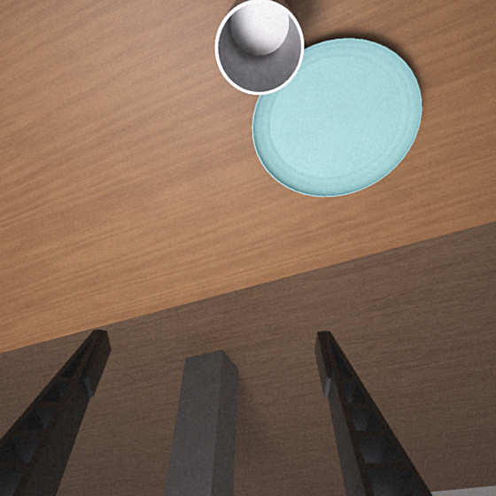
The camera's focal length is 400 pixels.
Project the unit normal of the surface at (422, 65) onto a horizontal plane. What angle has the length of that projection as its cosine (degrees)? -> 90 degrees.
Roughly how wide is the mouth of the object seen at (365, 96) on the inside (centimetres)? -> 21 centimeters.
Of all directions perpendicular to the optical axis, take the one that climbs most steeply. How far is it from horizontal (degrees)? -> 43 degrees.
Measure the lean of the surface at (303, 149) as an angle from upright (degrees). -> 90 degrees.
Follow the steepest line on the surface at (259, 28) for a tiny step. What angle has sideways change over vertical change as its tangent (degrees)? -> 90 degrees.
